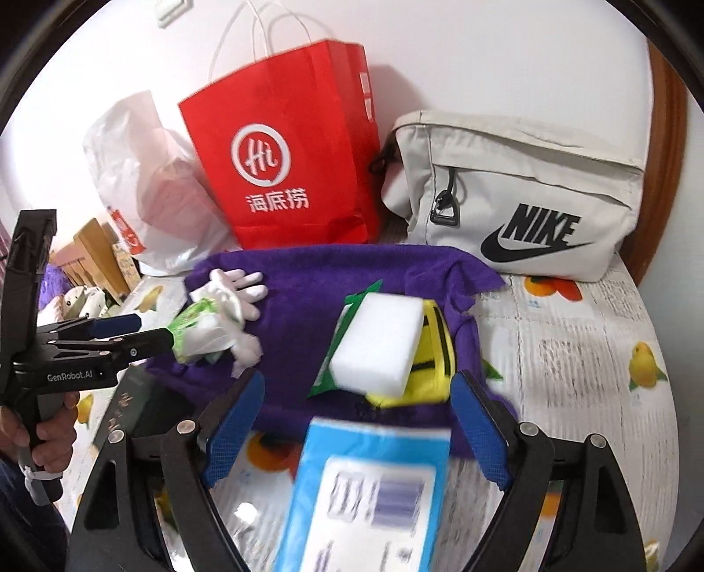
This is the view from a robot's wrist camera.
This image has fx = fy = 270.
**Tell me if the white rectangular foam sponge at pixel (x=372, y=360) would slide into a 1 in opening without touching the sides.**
No.

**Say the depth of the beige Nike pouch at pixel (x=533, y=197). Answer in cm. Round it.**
The camera is 22 cm from the beige Nike pouch at pixel (x=533, y=197).

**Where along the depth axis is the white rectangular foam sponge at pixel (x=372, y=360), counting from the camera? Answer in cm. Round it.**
Maybe 18 cm.

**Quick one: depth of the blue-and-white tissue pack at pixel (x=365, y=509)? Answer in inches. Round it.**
It's roughly 5 in from the lens.

